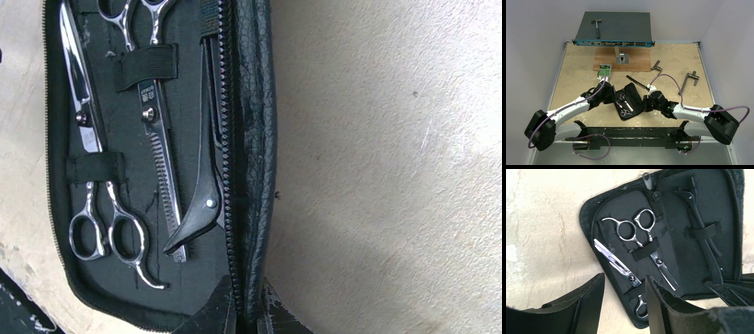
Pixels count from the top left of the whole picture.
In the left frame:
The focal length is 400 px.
Question: In the left-right direction, how far is the clip seen at column 202, row 202 from the fingers?
Answer: 2.0 centimetres to the left, approximately.

Question: Forward distance along the tool axis, fingertips to the clip seen at column 202, row 202?
Answer: About 4.0 centimetres along the axis.

